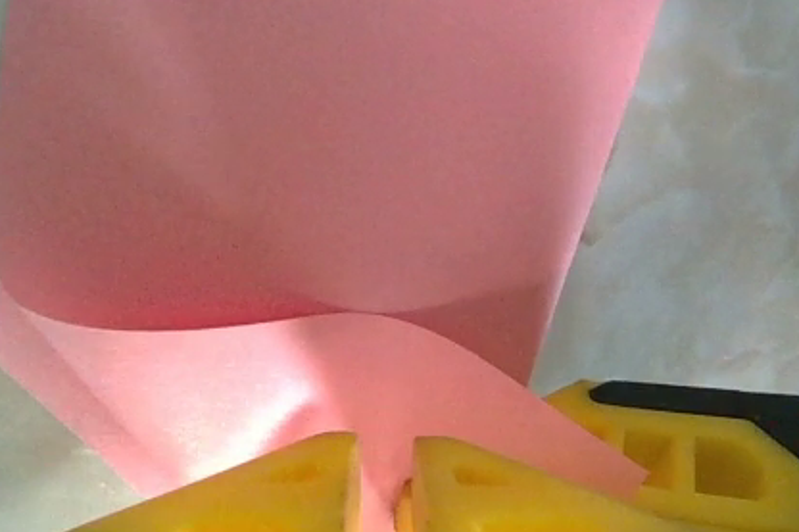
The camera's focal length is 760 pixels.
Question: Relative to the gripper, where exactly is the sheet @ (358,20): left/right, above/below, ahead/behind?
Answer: left: 4mm, up: 49mm, forward: 30mm

